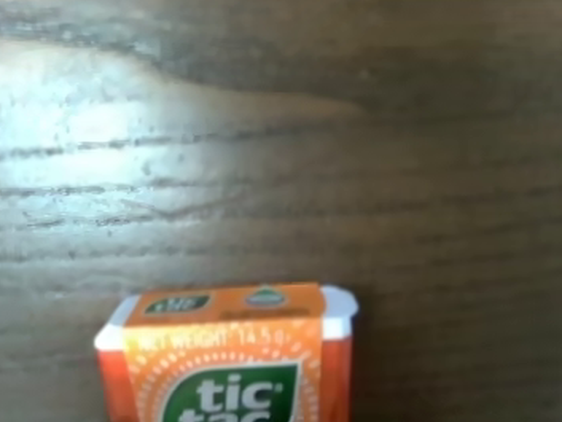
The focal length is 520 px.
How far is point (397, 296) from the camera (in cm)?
9.2
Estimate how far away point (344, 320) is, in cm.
7.2
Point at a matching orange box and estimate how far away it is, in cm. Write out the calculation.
Location: (223, 359)
Edge pixels: (112, 419), (347, 419)
Apparent size = 347 − 112 = 235 px
Real size ≈ 3.5 cm
Distance = focal length × real size / apparent size = 520 × 3.5 / 235 = 7.7 cm
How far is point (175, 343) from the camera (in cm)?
7.4
